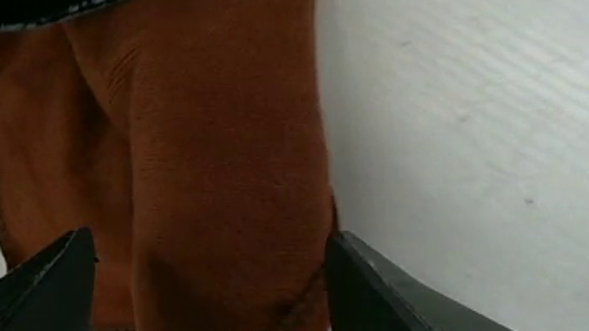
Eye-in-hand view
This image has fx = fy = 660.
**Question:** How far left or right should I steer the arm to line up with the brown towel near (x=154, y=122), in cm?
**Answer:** left by 1.5cm

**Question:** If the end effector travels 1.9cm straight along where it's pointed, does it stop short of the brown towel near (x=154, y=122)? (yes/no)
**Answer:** yes

